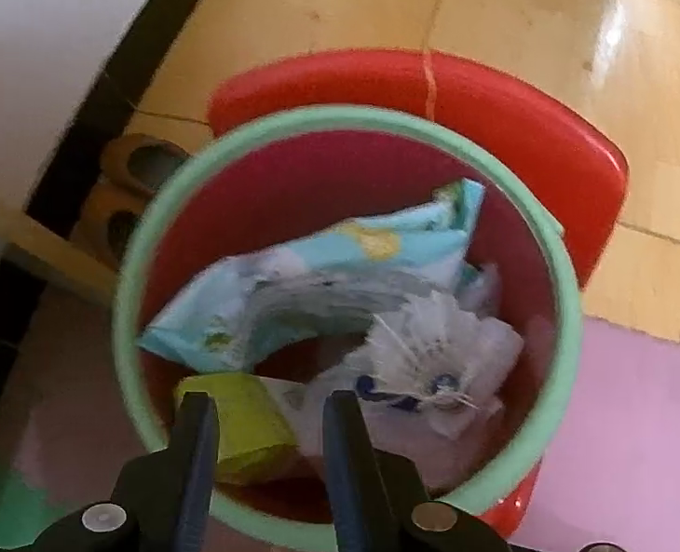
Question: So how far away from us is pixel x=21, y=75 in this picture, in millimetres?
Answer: 746

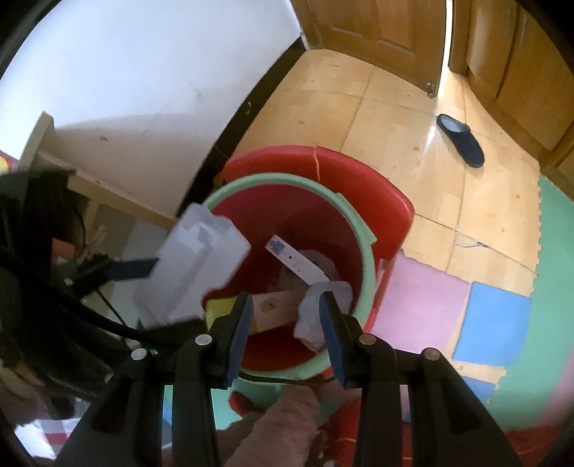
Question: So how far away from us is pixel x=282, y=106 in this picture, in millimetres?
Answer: 940

